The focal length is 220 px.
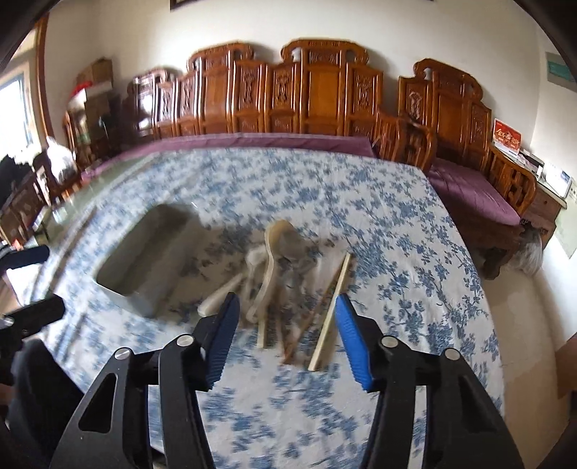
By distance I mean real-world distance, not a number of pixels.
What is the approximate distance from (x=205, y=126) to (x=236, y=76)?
408 millimetres

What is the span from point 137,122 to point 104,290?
1.877m

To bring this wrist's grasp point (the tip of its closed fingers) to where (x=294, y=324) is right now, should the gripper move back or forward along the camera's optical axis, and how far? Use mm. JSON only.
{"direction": "forward", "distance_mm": 132}

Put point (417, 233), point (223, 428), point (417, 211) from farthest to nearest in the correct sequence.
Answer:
point (417, 211)
point (417, 233)
point (223, 428)

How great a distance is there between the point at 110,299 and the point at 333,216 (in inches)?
16.59

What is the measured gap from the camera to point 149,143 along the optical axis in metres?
1.385

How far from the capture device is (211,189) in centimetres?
50.9

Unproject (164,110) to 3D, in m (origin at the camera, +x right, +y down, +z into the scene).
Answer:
(-0.941, -1.019, 1.283)

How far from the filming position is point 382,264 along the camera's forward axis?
329 mm

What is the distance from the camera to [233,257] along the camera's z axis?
347 mm

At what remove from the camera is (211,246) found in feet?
1.196

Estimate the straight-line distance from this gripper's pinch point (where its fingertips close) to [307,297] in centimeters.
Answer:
16.7

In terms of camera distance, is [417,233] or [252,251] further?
[417,233]

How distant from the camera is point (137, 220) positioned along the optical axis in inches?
13.49

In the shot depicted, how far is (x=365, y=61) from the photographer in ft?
2.917

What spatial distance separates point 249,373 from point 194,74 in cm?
170.9

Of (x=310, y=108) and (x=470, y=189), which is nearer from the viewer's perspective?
(x=470, y=189)

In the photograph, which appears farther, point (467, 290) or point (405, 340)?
point (467, 290)

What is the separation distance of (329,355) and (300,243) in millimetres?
177

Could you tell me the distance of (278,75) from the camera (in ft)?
3.459

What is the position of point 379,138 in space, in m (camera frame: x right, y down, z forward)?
(0.480, -0.548, 0.993)

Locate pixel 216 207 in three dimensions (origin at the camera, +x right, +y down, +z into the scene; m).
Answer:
(-0.149, -0.076, 0.450)

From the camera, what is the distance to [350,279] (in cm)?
31.0

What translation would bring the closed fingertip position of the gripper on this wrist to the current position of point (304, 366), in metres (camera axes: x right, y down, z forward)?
(0.018, 0.101, 0.092)

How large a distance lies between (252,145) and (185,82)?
33.34 inches

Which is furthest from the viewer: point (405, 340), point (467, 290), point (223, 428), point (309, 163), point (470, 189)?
point (470, 189)

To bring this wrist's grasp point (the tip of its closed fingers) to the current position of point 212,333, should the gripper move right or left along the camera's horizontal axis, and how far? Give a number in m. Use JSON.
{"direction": "left", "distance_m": 0.031}
